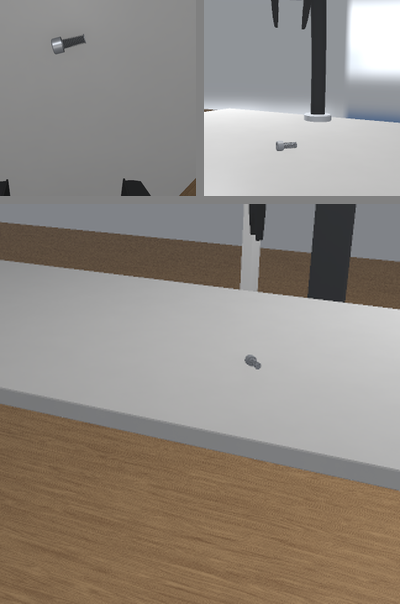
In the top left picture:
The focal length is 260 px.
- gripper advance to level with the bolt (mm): 214
